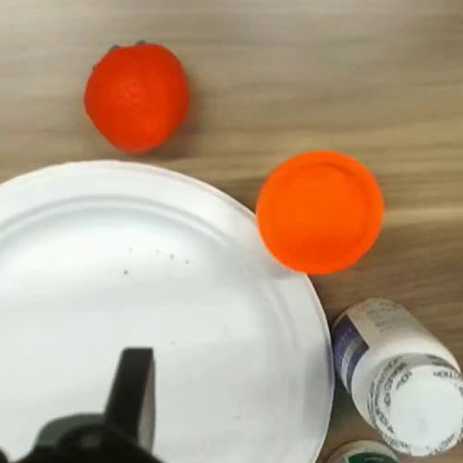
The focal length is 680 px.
Prompt: The white bottle @ (403, 379) sits toward which compass direction, west or east, if this photo was taken with the camera level and looking north?
Response: east

Prompt: To get the white plate @ (101, 259) out of the picture by the longest sideways route, do I slide it left or right?
Response: right

